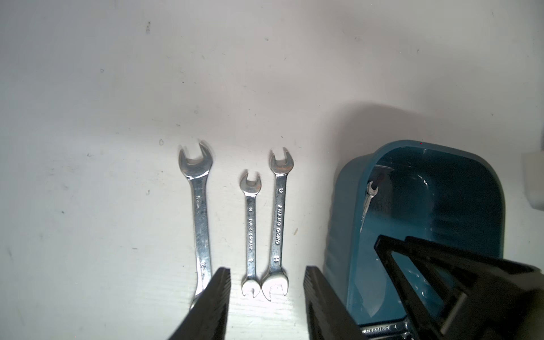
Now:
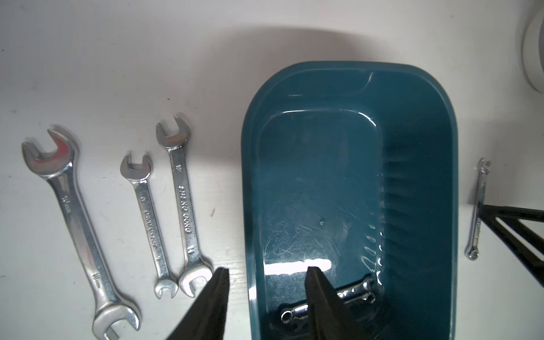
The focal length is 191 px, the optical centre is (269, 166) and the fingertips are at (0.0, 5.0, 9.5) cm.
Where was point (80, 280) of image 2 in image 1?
[188, 265]
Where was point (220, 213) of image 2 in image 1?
[300, 233]
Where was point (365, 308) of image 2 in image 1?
out of view
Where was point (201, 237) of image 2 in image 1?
[283, 250]
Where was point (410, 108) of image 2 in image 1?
[466, 184]
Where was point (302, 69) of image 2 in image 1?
[404, 145]
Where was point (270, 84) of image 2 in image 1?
[383, 150]
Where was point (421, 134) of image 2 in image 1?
[473, 205]
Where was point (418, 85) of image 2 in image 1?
[481, 170]
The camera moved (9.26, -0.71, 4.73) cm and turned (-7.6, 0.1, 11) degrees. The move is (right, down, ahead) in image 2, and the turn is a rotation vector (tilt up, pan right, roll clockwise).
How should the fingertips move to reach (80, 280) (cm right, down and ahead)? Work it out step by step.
Same point in image 1: (188, 265)
Lens distortion: small
Corrected for the turn = (188, 265) rotated by (7.6, -0.1, -11) degrees = (209, 247)
Disparity in x = 209 − 80 = 129 px
Pixels from centre = 209 − 269 = -60 px
Depth = (focal length × move right − pixels from centre × move ahead) / disparity = (191 × 9.26 − (-60) × 4.73) / 129 = (1768.66 − (-283.8)) / 129 = 2052.46 / 129 = 15.9 cm
Right of the camera ≈ -15.9 cm
Down from the camera ≈ 8.9 cm
Offset = (right, down, depth) − fingertips = (-15.9, 8.9, 15.9) − (0.0, 5.0, 9.5) = (-15.9, 3.9, 6.4) cm
If I closed now, would that point be between the fingertips? no
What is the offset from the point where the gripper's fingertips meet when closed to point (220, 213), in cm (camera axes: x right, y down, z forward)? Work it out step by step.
Same point in image 1: (300, 233)
Lens distortion: small
Corrected for the turn = (300, 233) rotated by (7.6, -0.1, -11) degrees = (308, 199)
Disparity in x = 308 − 220 = 88 px
Pixels from centre = 308 − 269 = 39 px
Depth = (focal length × move right − pixels from centre × move ahead) / disparity = (191 × 9.26 − 39 × 4.73) / 88 = (1768.66 − 184.47) / 88 = 1584.19 / 88 = 18.0 cm
Right of the camera ≈ -4.7 cm
Down from the camera ≈ 4.2 cm
Offset = (right, down, depth) − fingertips = (-4.7, 4.2, 18.0) − (0.0, 5.0, 9.5) = (-4.7, -0.8, 8.5) cm
If I closed now, would that point be between the fingertips? no
